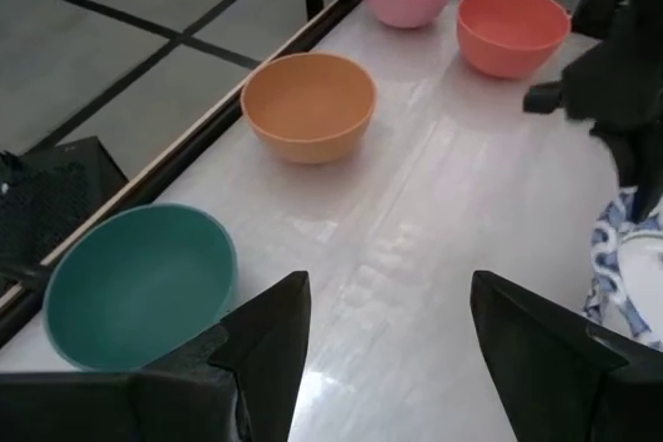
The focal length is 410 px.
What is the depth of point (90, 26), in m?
2.200
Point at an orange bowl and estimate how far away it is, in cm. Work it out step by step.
Location: (309, 93)
Edge pixels: (242, 108), (373, 108)
Apparent size = 373 - 242 = 131 px
True size ≈ 15.0 cm
Distance from the camera = focal length * true size / apparent size = 410 * 15.0 / 131 = 46.9 cm
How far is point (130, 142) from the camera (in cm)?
168.7
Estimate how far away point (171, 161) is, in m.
0.479
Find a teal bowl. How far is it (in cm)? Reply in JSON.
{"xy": [142, 280], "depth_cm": 38.4}
